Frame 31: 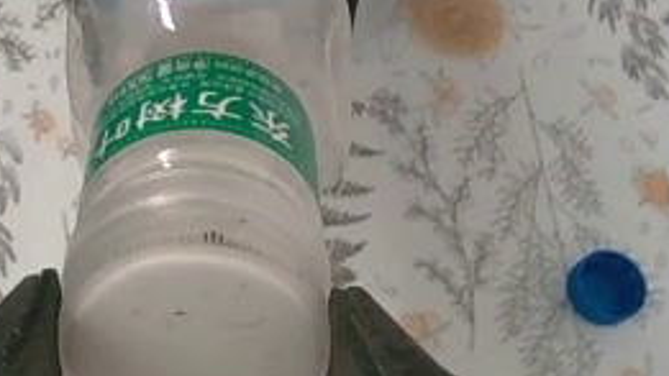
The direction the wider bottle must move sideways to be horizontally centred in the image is right.
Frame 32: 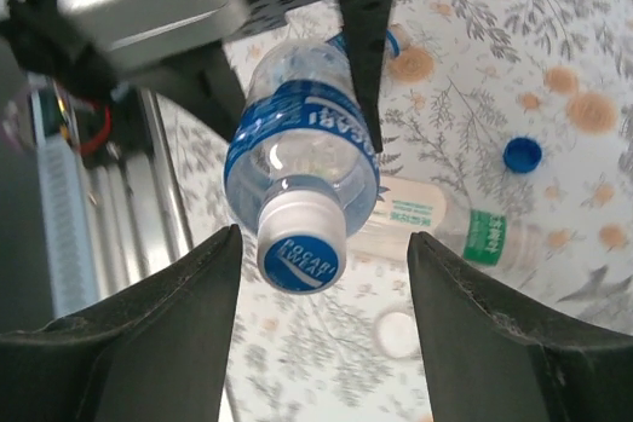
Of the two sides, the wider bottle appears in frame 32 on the right.
